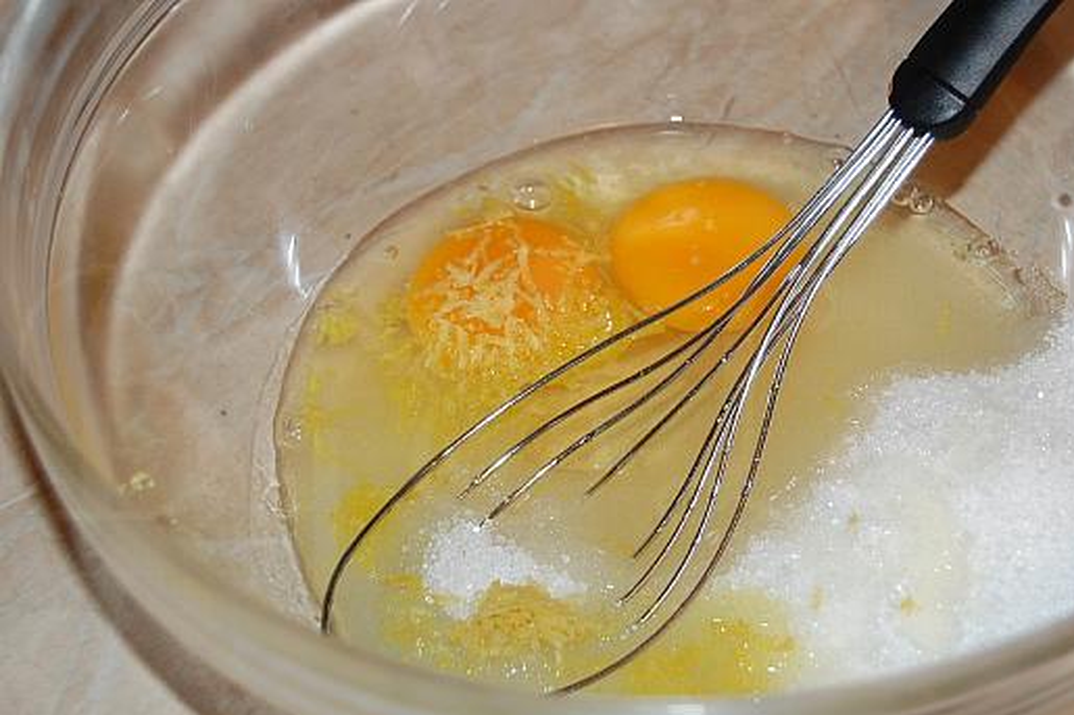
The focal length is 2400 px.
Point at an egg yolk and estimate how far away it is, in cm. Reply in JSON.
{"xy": [505, 301], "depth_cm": 50.9}
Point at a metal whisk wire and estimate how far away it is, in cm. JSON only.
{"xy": [718, 442], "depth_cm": 48.7}
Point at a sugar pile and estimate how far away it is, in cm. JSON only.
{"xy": [968, 509], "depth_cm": 47.3}
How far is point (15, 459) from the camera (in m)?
0.495
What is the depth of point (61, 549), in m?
0.482
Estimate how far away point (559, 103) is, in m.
0.553
